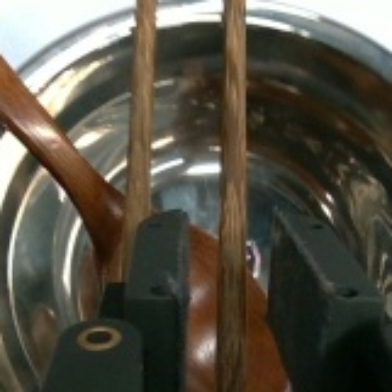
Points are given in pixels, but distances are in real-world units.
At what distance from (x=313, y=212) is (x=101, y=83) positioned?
0.075 metres

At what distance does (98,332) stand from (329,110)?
107 mm

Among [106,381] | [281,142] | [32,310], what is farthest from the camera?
[281,142]

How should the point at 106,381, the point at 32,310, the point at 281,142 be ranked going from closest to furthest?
the point at 106,381, the point at 32,310, the point at 281,142

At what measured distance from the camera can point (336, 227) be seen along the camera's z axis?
16.3 cm

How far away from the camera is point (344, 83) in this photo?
0.485ft

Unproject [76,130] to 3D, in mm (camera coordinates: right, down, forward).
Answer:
(-32, -18, 143)

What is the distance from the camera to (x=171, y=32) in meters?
0.145

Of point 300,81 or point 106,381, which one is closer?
point 106,381

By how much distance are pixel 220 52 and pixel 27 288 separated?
0.271ft

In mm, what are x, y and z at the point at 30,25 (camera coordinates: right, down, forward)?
(-62, -64, 199)

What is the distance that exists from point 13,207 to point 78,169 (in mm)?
28

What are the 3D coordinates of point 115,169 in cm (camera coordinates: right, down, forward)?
(-2.3, -0.8, 15.4)

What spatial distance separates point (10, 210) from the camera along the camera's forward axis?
13.1 cm

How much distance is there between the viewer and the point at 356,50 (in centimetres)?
14.4

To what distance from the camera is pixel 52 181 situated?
0.142 meters

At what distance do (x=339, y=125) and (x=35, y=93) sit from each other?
0.084 metres

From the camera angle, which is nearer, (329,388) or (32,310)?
(329,388)

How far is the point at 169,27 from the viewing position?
144 millimetres

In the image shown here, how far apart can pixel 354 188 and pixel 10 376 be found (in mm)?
106

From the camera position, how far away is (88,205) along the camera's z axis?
11.2 cm

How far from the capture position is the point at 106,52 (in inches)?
5.55
